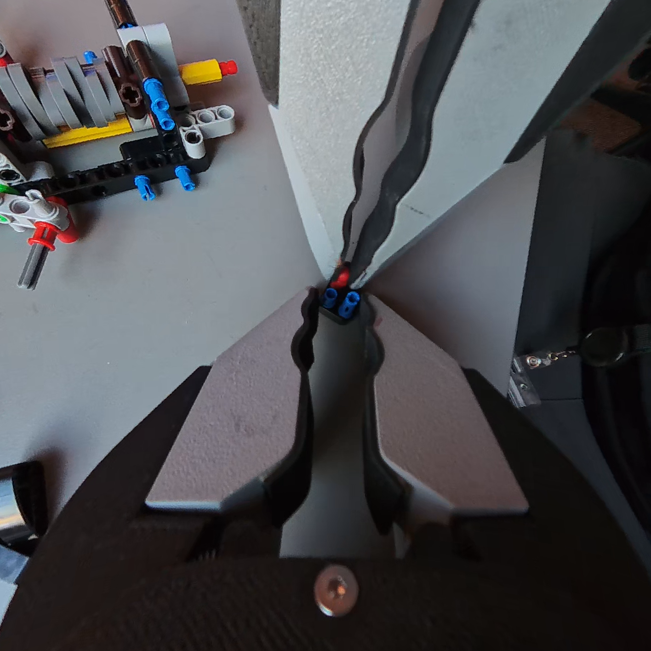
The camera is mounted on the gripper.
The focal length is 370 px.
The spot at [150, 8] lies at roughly 7.2 inches from the camera.
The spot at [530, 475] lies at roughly 2.6 inches from the camera.
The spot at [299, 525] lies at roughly 5.2 inches from the camera.
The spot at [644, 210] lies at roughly 12.3 inches from the camera.
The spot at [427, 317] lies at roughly 6.3 inches from the camera.
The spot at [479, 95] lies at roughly 3.2 inches from the camera.
